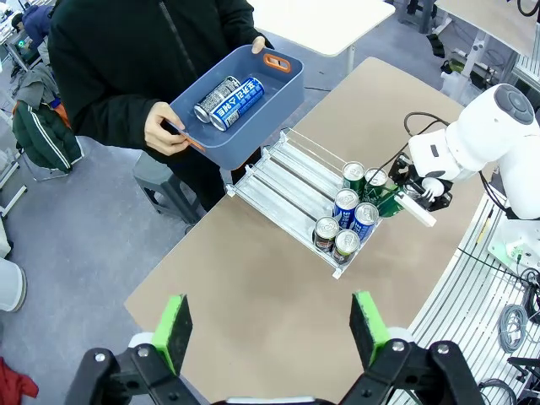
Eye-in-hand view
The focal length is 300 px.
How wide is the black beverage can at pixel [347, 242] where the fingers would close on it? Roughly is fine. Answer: 5 cm
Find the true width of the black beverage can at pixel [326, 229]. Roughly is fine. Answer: 5 cm
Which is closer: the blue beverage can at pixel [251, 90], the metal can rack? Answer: the blue beverage can
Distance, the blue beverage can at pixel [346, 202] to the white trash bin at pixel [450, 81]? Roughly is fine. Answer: 210 cm
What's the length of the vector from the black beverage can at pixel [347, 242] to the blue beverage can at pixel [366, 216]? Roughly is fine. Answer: 7 cm
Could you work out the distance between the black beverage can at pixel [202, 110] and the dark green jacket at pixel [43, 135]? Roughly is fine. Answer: 172 cm
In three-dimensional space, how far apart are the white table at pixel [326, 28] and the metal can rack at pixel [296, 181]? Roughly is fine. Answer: 78 cm
